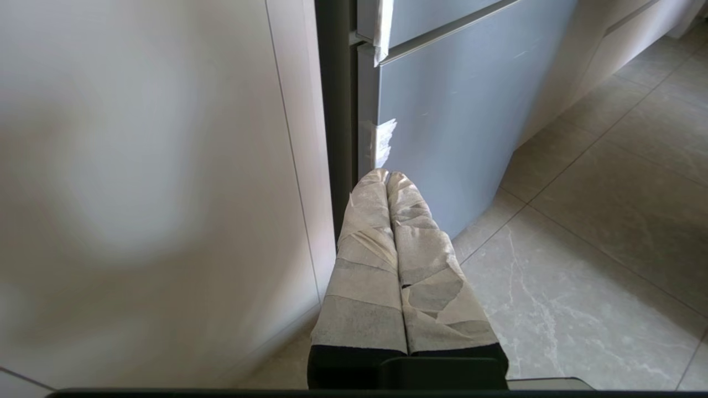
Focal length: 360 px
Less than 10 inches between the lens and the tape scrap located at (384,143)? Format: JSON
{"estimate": false}
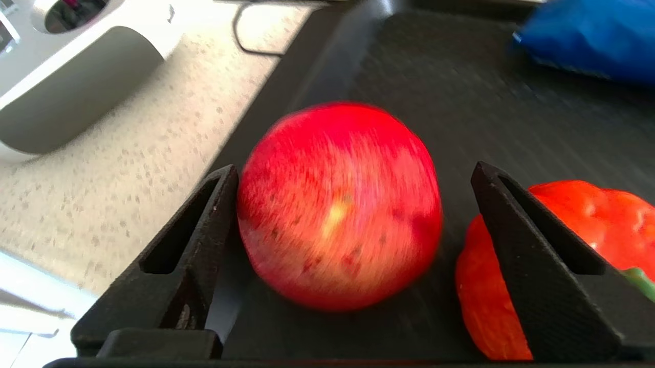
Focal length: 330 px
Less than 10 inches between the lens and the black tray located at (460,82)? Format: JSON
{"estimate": true}
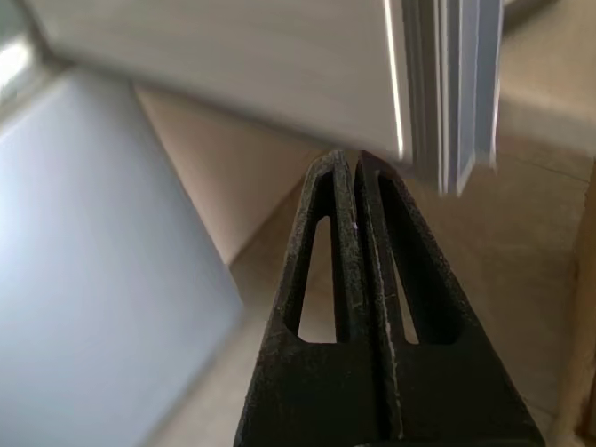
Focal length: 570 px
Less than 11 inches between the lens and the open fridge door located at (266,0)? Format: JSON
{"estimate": false}
